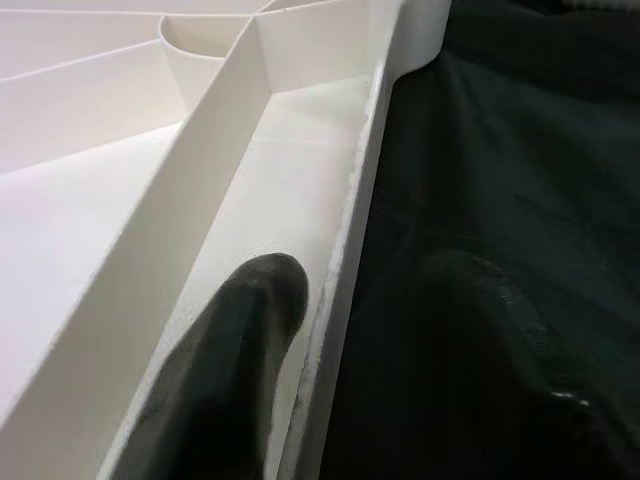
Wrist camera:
How far from the camera would you say the surface at (191, 258) is? Don't use digits. six inches
In this image, is the surface at (102, 290) over 9.8 inches away from the camera? Reply YES or NO. NO
checking depth order, the surface at (457, 117) or the surface at (114, 352) nearer the camera? the surface at (114, 352)
Tell me how far it is between the surface at (32, 143) and the surface at (102, 290). Don't use digits. six inches
Give the 3D distance separating the surface at (114, 117) and the surface at (457, 117). Don't use digits. seven inches
